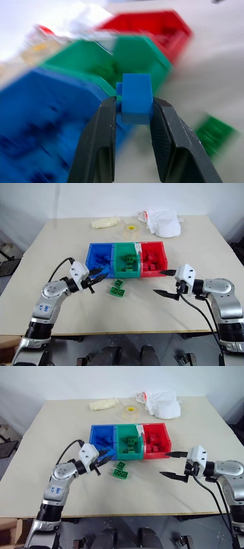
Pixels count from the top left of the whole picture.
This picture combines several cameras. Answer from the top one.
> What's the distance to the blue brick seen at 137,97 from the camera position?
about 9.1 centimeters
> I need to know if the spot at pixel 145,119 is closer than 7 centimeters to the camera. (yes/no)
no
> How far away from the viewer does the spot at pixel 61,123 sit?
about 22.5 centimeters
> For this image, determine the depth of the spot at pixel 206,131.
about 15.7 centimeters
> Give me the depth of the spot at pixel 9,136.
about 21.2 centimeters
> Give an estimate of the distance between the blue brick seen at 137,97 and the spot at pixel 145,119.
about 1.4 centimeters
